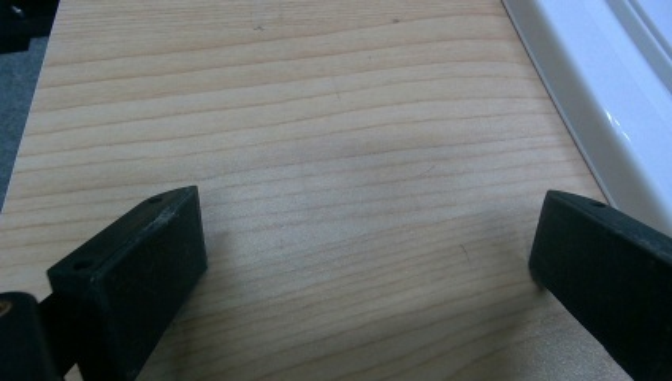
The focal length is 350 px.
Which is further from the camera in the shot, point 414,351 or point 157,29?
point 157,29

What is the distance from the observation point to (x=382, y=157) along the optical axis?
0.366ft

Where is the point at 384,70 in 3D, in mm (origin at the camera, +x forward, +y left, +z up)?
(127, -18, 44)

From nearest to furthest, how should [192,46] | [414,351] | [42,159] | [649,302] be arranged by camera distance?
[649,302], [414,351], [42,159], [192,46]

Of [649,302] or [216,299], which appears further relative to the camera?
[216,299]

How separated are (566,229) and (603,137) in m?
0.060

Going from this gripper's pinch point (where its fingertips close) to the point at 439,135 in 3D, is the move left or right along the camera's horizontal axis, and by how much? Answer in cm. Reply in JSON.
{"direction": "right", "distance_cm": 2.5}

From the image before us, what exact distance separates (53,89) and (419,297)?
0.470 ft

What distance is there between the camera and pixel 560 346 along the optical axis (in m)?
0.088

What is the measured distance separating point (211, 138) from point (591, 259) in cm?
10.8

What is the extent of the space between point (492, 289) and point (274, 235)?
0.062m

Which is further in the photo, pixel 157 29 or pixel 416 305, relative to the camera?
pixel 157 29

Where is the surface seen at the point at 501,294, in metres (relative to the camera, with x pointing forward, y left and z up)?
(0.093, -0.045, -0.028)

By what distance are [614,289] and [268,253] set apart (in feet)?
0.259

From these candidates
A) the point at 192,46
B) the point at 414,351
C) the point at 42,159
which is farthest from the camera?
the point at 192,46

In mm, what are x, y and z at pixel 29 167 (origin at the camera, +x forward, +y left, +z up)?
(109, 98, 7)

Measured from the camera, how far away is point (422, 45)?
0.436 feet

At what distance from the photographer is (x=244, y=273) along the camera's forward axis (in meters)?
0.096

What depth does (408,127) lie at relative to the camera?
0.382ft

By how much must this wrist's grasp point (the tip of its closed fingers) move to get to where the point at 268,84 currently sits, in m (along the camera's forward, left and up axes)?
(0.010, 0.034, 0.046)

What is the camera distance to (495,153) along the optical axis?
0.369ft

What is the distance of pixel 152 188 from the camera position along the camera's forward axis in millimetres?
106

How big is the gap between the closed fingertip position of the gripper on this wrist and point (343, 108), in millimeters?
37

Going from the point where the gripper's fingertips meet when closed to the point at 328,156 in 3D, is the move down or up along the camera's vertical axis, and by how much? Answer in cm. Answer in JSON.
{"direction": "up", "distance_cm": 1.9}

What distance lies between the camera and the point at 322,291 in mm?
94

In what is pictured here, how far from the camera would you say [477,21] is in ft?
0.456

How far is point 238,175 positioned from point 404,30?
0.087m
